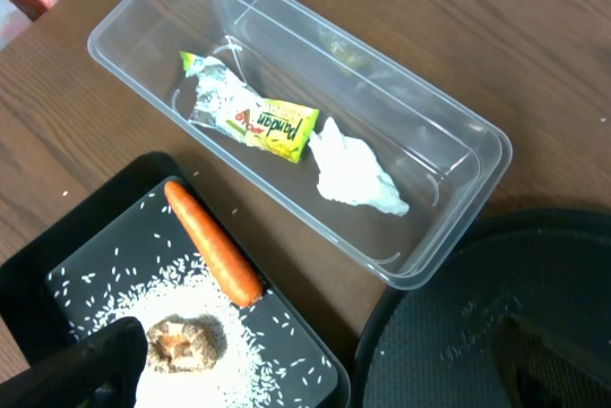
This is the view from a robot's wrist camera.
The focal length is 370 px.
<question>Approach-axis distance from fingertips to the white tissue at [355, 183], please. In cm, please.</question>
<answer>That'd be 22 centimeters.</answer>
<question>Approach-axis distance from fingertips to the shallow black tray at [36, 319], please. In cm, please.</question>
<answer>That'd be 17 centimeters.</answer>
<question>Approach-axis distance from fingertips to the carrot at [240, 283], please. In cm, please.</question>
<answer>That'd be 18 centimeters.</answer>
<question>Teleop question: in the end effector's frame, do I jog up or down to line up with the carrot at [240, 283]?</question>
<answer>To aim directly at the carrot at [240, 283], the end effector must shift, in its own frame, down.</answer>
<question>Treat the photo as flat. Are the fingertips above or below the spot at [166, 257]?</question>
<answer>In the photo, the fingertips are below the spot at [166, 257].</answer>
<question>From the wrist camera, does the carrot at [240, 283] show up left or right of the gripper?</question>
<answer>Hmm, left.</answer>
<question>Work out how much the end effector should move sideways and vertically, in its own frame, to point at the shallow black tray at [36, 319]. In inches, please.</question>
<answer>You'd move 10 inches left and 6 inches down.</answer>
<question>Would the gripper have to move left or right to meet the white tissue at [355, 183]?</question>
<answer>Pretty sure it's right.</answer>
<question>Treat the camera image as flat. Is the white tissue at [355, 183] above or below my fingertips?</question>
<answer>The white tissue at [355, 183] appears above the fingertips in the camera image.</answer>
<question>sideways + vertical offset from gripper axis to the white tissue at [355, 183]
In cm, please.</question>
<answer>The gripper should go 3 centimeters right and 5 centimeters down.</answer>
